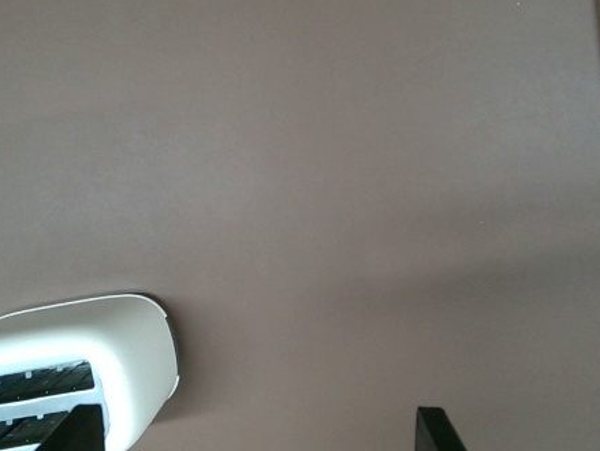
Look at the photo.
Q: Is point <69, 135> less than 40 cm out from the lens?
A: No
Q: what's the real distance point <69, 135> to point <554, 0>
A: ~56.5 cm
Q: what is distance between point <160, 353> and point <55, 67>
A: ~34.3 cm
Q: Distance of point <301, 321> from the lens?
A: ~61.2 cm
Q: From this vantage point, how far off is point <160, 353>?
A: ~55.3 cm
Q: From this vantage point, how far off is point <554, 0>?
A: ~59.1 cm
